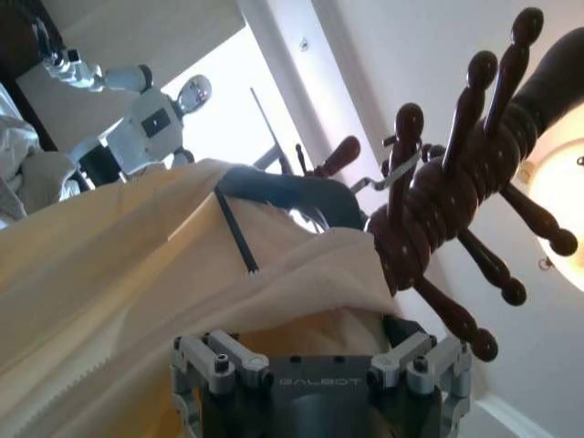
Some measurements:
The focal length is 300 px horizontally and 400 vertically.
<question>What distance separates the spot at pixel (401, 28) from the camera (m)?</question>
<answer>2.007 metres</answer>
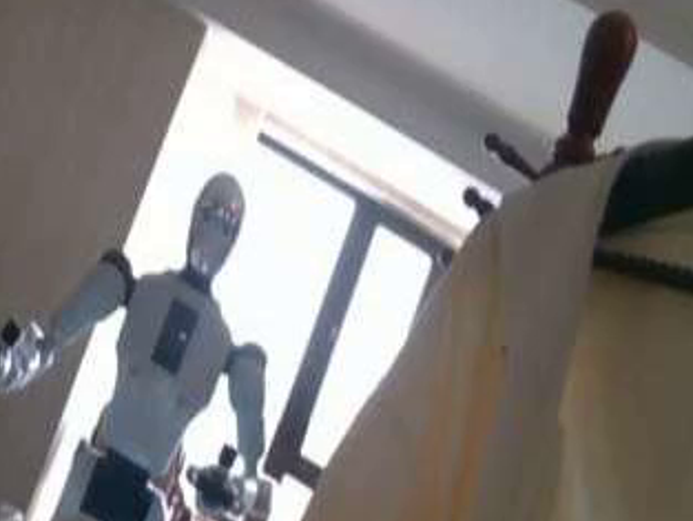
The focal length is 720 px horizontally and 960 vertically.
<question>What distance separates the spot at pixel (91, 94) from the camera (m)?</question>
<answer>3.519 metres</answer>
